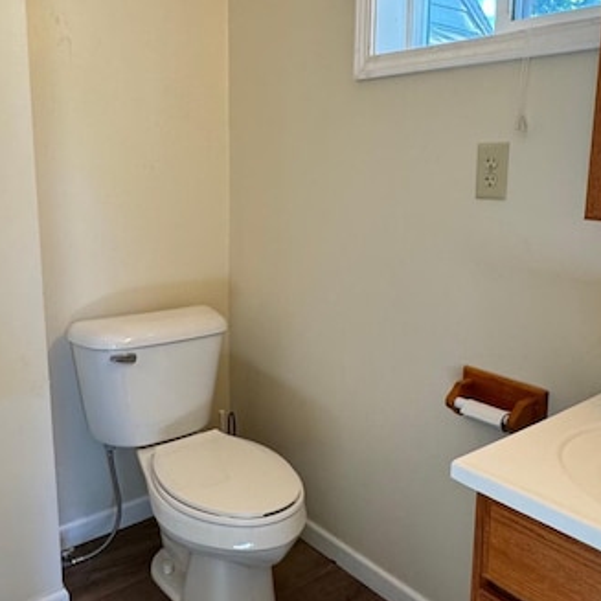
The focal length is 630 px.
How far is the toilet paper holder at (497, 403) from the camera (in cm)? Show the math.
Edge pixels: (450, 388), (546, 418)
True span: about 22.8 cm
Apparent span = sqrt((546 - 450)^2 + (418 - 388)^2) = 101 px
Distance = focal length * true span / apparent span = 630 * 22.8 / 101 = 142.2 cm
